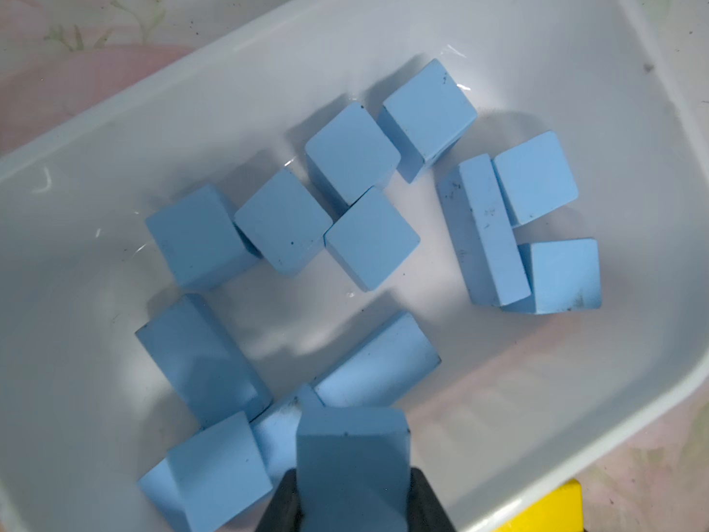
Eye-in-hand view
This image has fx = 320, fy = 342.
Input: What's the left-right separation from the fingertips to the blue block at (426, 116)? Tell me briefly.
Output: Best guess: 31 mm to the right.
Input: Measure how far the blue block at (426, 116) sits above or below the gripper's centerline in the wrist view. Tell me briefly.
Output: 86 mm up in the wrist view.
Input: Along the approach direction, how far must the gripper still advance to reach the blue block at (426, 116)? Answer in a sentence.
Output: It's 92 mm.
